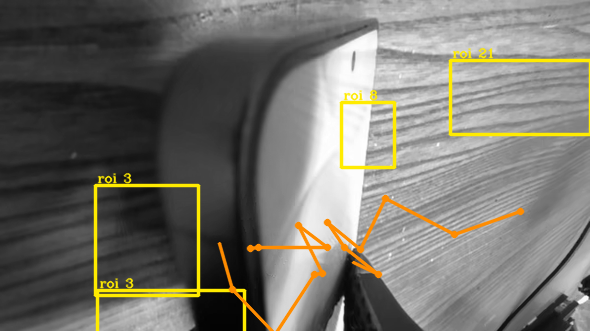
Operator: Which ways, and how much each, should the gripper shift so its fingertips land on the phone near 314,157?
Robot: That's 0.005 m to the right, 0.041 m up and 0.003 m back.
